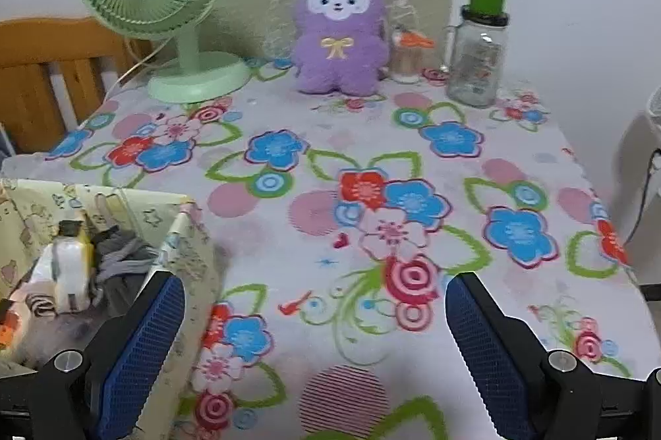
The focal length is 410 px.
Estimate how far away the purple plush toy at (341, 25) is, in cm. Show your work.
True size ≈ 12.6 cm
Edges: (296, 23), (380, 28)
Size in the image = √((380 - 296)² + (28 - 23)²) = 84 px
Depth = focal length × true size / size in the image = 410 × 12.6 / 84 = 61.5 cm
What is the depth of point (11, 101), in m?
0.82
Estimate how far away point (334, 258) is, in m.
0.35
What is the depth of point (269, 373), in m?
0.26
